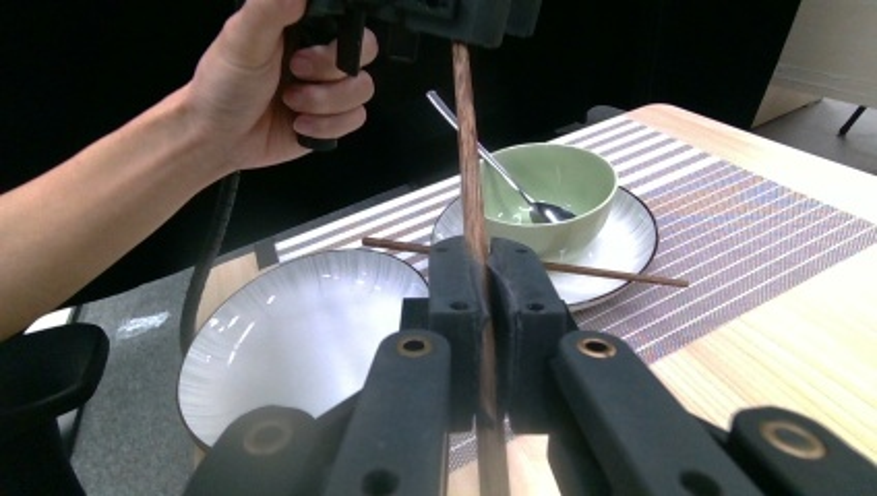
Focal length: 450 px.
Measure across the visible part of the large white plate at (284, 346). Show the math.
Physical size ≈ 17.7 cm
Edges: (183, 416), (409, 266)
Size in the image = √((409 − 183)² + (416 − 266)²) = 271 px
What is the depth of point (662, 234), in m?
0.387
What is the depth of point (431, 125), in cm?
143.1
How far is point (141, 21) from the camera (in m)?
0.941
